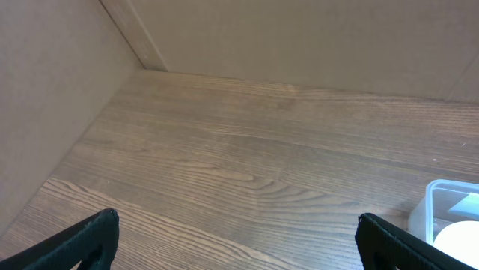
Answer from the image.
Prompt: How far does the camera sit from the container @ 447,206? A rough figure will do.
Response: About 33 cm.

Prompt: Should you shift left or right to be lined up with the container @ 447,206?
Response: Right.

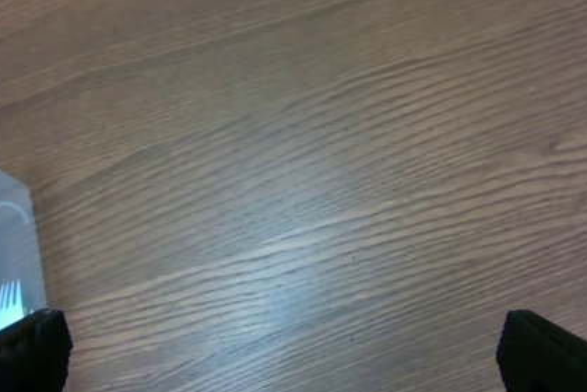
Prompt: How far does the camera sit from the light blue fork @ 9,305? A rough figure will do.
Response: About 33 cm.

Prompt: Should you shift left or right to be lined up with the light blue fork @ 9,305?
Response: Left.

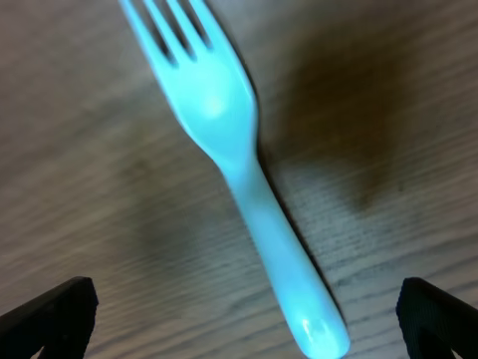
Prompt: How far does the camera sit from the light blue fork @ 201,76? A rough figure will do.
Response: About 9 cm.

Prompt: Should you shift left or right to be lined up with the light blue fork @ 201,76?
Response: Left.

